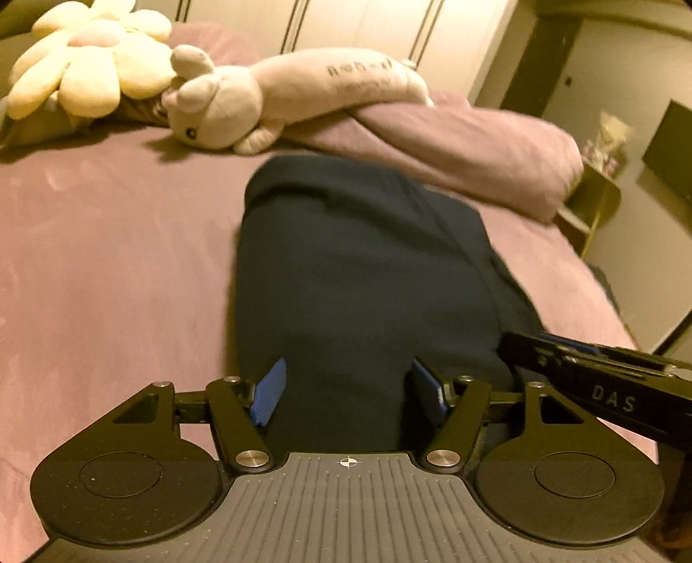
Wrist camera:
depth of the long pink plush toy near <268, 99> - 537 millimeters
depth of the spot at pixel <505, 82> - 2912 millimeters
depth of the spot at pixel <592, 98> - 1785 millimeters
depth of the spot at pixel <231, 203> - 439 millimeters
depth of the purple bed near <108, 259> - 296 millimeters
